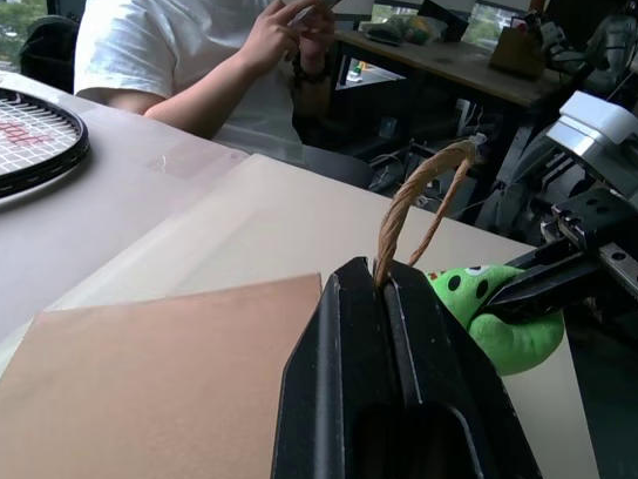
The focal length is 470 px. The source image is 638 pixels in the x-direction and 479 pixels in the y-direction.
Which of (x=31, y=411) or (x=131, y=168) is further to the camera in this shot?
(x=131, y=168)

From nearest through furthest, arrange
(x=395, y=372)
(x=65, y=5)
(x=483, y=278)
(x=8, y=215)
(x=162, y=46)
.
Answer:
1. (x=395, y=372)
2. (x=483, y=278)
3. (x=8, y=215)
4. (x=162, y=46)
5. (x=65, y=5)

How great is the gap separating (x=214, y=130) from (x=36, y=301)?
51.5 centimetres

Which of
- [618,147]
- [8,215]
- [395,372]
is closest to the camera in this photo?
[395,372]

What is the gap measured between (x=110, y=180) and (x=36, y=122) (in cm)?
13.1

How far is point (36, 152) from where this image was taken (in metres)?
0.463

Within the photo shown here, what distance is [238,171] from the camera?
1.802ft

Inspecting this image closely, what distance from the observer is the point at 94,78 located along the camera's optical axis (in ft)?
2.384

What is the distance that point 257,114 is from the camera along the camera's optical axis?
2.824ft

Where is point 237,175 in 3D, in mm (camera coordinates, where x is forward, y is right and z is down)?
(542, -93, -74)

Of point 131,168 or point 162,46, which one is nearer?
point 131,168

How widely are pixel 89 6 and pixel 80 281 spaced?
0.660 metres

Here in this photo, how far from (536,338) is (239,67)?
689mm

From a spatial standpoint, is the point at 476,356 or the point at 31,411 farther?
the point at 31,411

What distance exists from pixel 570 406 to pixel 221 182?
0.395 meters

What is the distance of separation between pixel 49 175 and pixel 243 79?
0.419 meters

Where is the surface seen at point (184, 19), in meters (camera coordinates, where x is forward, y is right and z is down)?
(0.825, -0.234, -0.386)

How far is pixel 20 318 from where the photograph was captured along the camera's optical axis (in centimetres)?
30.4

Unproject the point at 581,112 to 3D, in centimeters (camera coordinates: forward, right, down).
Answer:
(20.8, 12.0, -5.8)

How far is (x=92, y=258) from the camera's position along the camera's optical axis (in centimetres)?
37.0

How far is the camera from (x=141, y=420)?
23.7 centimetres

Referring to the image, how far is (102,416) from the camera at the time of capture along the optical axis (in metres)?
0.236

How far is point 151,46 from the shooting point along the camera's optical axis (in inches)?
30.62
